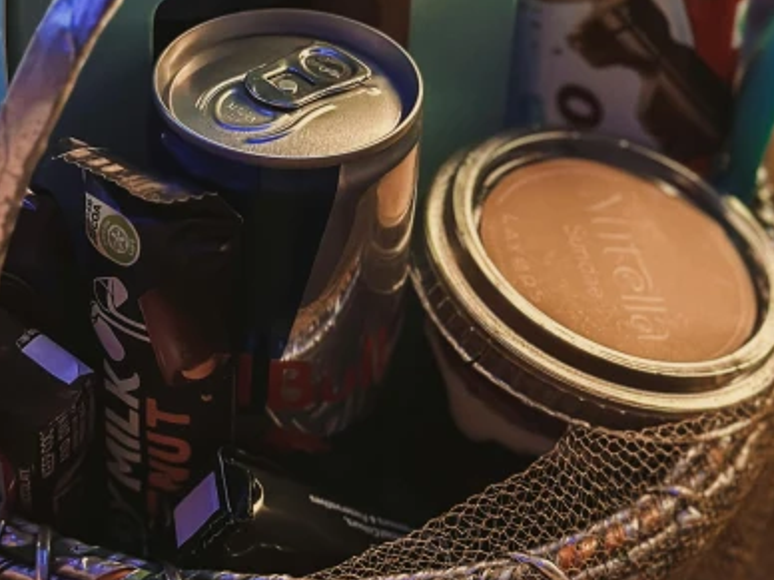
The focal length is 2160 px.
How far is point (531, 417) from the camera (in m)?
0.539
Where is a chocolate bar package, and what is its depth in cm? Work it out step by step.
Pixel: (158, 329)
Endpoints: (142, 174), (166, 525)
Apparent span = √((166 − 142)² + (525 − 174)²) = 352 px
True span ≈ 8.2 cm
Distance = focal length × true span ÷ apparent span = 2160 × 8.2 ÷ 352 = 50.3 cm
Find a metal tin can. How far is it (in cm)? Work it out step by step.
Pixel: (304, 198)
Endpoints: (280, 10), (336, 433)
Apparent span = √((336 − 280)² + (433 − 10)²) = 427 px
True span ≈ 10.2 cm
Distance = focal length × true span ÷ apparent span = 2160 × 10.2 ÷ 427 = 51.6 cm
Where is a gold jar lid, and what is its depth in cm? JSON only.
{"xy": [603, 282], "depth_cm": 56.6}
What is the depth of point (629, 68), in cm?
62.0
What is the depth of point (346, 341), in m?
0.531
